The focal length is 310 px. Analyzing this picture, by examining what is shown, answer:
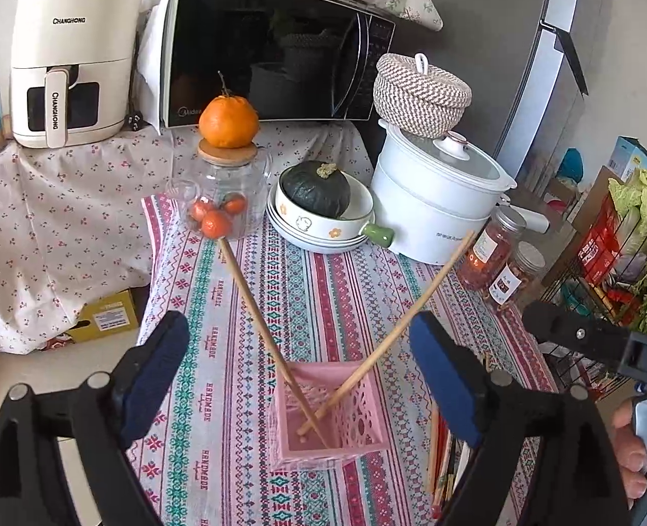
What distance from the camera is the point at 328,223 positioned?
41.4cm

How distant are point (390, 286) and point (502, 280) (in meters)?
0.187

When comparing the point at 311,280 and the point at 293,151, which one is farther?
the point at 293,151

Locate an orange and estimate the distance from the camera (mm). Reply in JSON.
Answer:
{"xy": [229, 122], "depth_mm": 344}

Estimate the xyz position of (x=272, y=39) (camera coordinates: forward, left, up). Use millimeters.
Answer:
(400, 75, 353)

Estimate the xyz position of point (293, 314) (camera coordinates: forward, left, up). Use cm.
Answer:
(37.7, 3.5, -6.3)

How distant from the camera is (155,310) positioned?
1.050ft

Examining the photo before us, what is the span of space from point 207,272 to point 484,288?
44.2cm

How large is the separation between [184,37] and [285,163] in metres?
0.349

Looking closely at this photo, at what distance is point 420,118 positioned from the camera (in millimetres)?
431

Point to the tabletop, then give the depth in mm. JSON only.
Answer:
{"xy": [312, 298], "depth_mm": 404}

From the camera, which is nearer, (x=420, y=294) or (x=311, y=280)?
(x=311, y=280)

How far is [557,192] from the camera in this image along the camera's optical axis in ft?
6.605

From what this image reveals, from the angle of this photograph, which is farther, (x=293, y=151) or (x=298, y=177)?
(x=293, y=151)

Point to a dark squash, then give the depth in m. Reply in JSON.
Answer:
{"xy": [319, 191], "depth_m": 0.416}

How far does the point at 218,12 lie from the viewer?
0.315 meters

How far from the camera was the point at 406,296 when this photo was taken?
45.0cm

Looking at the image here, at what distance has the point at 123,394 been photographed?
65 millimetres

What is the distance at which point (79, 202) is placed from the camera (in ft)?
1.347

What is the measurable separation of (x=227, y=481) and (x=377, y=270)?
1.162 feet
